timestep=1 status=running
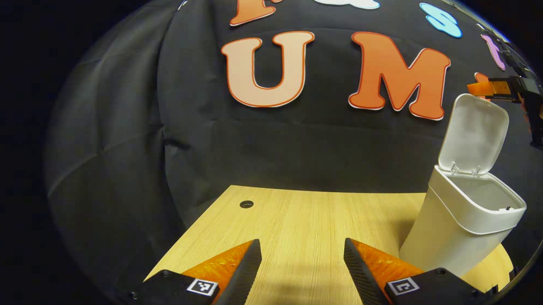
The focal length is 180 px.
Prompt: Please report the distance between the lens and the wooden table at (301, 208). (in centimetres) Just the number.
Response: 57.4

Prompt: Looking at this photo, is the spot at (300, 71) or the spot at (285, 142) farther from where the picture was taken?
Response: spot at (285, 142)

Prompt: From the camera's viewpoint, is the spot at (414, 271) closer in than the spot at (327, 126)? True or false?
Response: True.

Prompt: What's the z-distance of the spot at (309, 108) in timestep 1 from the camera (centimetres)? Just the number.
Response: 50.3

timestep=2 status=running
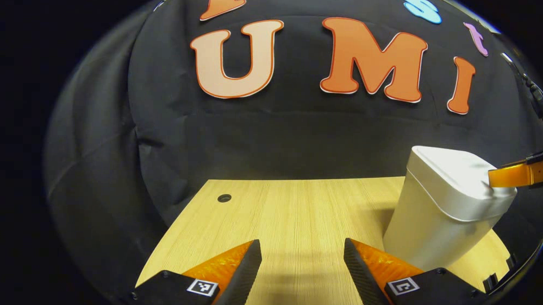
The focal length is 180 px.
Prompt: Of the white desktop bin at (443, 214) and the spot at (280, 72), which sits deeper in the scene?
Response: spot at (280, 72)

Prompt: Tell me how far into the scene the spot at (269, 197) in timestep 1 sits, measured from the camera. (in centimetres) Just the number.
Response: 64.4

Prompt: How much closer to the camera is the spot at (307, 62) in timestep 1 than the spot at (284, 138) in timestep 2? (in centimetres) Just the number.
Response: 11.7

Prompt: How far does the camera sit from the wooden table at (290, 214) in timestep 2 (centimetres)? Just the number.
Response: 51.6

